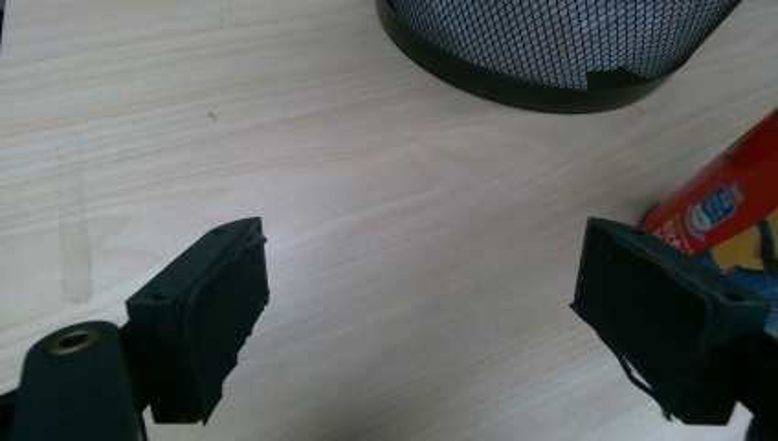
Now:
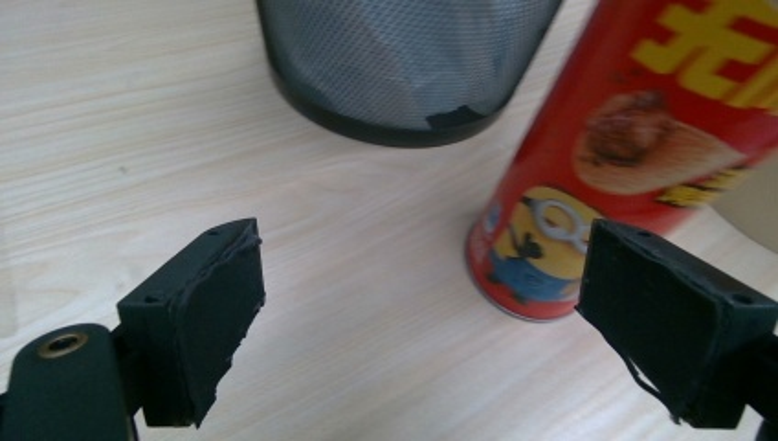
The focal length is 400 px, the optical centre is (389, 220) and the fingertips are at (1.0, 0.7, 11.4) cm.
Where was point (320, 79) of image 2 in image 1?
[453, 20]
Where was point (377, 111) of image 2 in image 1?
[522, 61]
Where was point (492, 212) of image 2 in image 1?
[710, 204]
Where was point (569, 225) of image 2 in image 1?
out of view
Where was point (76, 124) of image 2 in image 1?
[163, 61]
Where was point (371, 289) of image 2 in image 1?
[512, 288]
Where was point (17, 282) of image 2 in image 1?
[94, 237]
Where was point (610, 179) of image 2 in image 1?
out of view
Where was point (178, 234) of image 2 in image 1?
[274, 196]
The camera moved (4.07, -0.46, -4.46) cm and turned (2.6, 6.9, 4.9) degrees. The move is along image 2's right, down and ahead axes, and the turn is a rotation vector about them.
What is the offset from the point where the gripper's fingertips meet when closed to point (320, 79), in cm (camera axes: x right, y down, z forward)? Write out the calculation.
Same point in image 1: (453, 20)
Lens distortion: small
Without the rotation = (453, 20) rotated by (-2.6, -6.9, -4.9) degrees = (388, 41)
Shift in x = 388 − 320 = 68 px
Pixels from centre = 388 − 389 = -1 px
Depth = (focal length × move right − pixels from centre × move ahead) / shift = (400 × 4.07 − (-1) × (-4.46)) / 68 = (1628 − 4.46) / 68 = 1623.54 / 68 = 23.9 cm
Right of the camera = (x − centre x) × depth / focal length = (320 − 389) × 23.9 / 400 = -4.1 cm
Down from the camera = (y − centre y) × depth / focal length = (79 − 220) × 23.9 / 400 = -8.4 cm
From the fingertips = (right, down, depth) − fingertips = (-4.1, -8.4, 23.9) − (1.0, 0.7, 11.4) = (-5.1, -9.1, 12.5) cm
Between the fingers? no
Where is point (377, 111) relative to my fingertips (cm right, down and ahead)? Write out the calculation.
Same point in image 1: (522, 61)
Lens distortion: small
Without the rotation = (522, 61) rotated by (-2.6, -6.9, -4.9) degrees = (456, 78)
Shift in x = 456 − 377 = 79 px
Pixels from centre = 456 − 389 = 67 px
Depth = (focal length × move right − pixels from centre × move ahead) / shift = (400 × 4.07 − 67 × (-4.46)) / 79 = (1628 − (-298.82)) / 79 = 1926.82 / 79 = 24.4 cm
Right of the camera = (x − centre x) × depth / focal length = (377 − 389) × 24.4 / 400 = -0.7 cm
Down from the camera = (y − centre y) × depth / focal length = (111 − 220) × 24.4 / 400 = -6.6 cm
From the fingertips = (right, down, depth) − fingertips = (-0.7, -6.6, 24.4) − (1.0, 0.7, 11.4) = (-1.7, -7.3, 13.0) cm
Between the fingers? no
